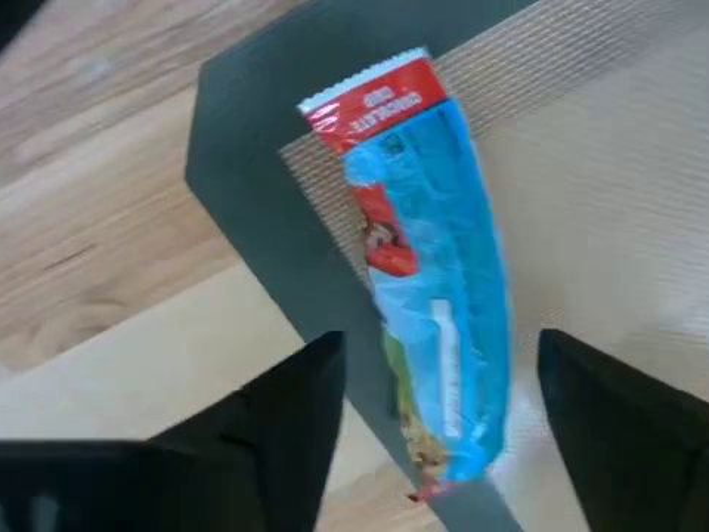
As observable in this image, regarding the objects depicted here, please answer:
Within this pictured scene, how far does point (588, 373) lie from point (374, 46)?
0.300 feet

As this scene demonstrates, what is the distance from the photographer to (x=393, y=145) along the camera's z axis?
0.361 ft

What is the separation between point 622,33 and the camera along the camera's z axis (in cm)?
12.4

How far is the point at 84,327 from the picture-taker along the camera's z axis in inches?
5.61

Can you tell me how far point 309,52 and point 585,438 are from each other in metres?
0.106

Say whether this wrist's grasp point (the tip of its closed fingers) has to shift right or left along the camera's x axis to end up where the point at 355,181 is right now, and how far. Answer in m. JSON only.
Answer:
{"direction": "left", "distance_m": 0.021}

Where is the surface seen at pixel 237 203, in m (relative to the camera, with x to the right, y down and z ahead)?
(-0.031, -0.017, 0.133)

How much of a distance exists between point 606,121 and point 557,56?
25 millimetres

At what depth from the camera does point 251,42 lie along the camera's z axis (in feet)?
0.387

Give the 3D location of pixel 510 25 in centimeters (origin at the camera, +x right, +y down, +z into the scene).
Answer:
(4.1, -6.2, 12.1)

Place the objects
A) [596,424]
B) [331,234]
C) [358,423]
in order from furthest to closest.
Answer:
[358,423], [331,234], [596,424]

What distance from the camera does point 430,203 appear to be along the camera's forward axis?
0.117 m

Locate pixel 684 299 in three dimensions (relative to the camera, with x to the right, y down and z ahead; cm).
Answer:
(12.0, 1.2, 16.1)

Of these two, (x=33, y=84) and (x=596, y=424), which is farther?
(x=33, y=84)

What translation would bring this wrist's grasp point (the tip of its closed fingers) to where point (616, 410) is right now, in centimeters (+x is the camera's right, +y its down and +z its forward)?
(1.9, 0.2, -3.8)

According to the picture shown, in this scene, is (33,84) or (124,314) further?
(124,314)

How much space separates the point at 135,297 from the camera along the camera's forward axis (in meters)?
0.140

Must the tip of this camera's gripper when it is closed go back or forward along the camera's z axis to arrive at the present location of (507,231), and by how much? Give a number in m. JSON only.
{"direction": "forward", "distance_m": 0.036}

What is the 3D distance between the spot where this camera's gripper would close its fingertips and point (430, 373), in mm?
34

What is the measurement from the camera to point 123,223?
0.132 metres

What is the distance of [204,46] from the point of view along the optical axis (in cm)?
11.7

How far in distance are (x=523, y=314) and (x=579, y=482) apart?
7.8cm

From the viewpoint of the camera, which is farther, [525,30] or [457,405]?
[457,405]

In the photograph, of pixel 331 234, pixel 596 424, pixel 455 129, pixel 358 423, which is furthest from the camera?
pixel 358 423

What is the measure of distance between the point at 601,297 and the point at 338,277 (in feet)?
0.298

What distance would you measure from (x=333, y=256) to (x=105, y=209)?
6.0cm

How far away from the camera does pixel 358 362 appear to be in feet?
0.517
